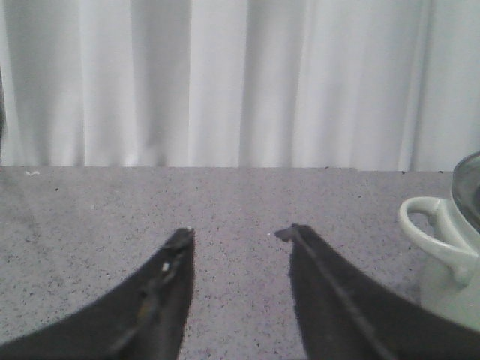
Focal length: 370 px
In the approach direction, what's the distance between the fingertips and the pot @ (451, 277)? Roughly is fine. 5 in
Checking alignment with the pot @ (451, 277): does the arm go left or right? right
